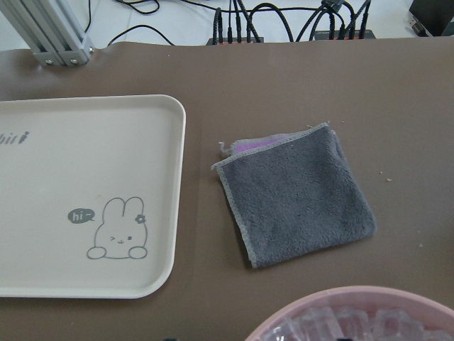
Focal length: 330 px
Operator: Please check if the grey cloth at (295, 198)'s width goes beyond 8 inches. Write 1 for yes and 0 for no.
Robot: 0
Operator: Estimate the camera's range to the grey cloth at (295, 198). (in inches) No need to be exact. Just the number.
Robot: 13
Operator: what is distance between the grey cloth at (295, 198) and the cream plastic tray at (90, 166)
(in inches) No need to be exact. Just the number.
Robot: 9
